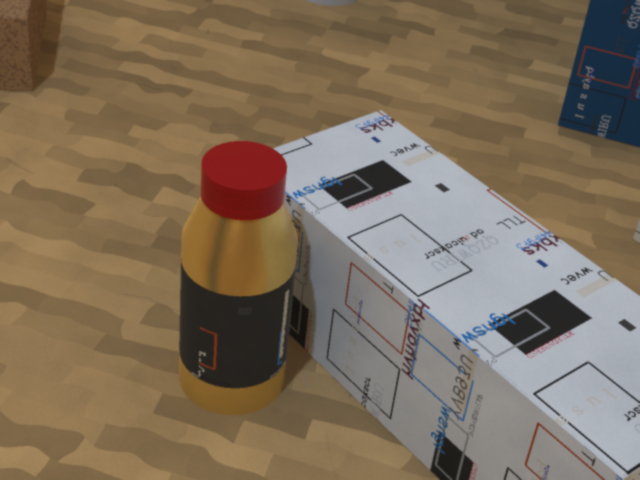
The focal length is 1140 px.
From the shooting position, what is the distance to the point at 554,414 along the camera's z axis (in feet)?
1.199

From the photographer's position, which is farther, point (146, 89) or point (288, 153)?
point (146, 89)

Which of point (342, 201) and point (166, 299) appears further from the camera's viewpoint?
point (166, 299)

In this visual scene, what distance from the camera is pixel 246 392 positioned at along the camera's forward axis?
439mm

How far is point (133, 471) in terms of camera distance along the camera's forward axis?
41.9cm

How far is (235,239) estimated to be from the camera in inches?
15.63

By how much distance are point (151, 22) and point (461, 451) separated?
0.378 m

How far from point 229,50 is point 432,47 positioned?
0.125 metres

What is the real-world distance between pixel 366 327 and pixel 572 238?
165 mm

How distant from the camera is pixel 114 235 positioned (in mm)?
526

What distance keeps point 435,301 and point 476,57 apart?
321mm

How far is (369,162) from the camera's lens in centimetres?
46.8

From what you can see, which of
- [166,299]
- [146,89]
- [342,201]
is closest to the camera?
[342,201]

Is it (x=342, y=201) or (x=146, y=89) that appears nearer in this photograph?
(x=342, y=201)

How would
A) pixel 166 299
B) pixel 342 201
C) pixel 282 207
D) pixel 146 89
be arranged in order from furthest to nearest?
pixel 146 89 > pixel 166 299 > pixel 342 201 > pixel 282 207

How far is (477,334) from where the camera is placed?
15.43 inches

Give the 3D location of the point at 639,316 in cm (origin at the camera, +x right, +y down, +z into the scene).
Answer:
(11.4, 2.7, 40.7)

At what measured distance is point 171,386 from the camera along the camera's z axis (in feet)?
1.491

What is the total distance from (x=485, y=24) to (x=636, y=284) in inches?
9.97

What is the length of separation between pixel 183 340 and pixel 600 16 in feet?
0.968

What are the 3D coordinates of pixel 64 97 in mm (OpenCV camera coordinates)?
(-138, -77, 614)

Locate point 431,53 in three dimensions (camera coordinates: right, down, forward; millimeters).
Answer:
(67, -113, 689)

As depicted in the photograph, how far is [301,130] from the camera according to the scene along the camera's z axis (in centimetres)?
60.9
